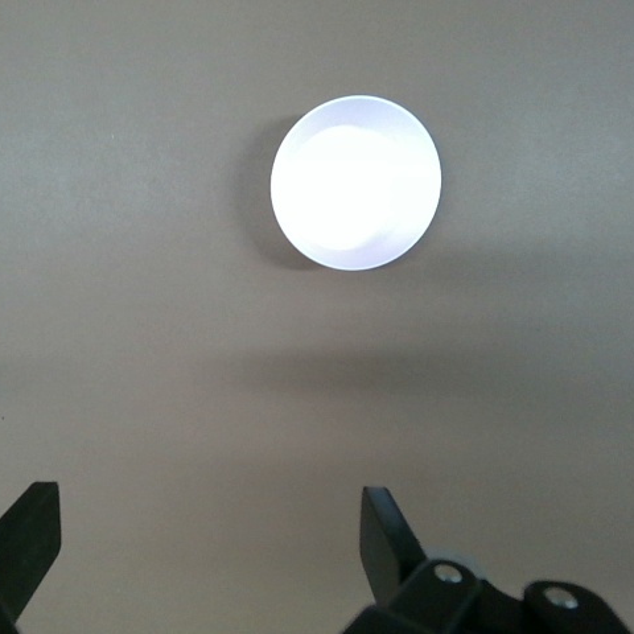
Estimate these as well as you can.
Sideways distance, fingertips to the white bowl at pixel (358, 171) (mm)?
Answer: Something like 99 millimeters to the right.
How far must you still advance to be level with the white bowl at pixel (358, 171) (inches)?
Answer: Around 9.7 inches to go.
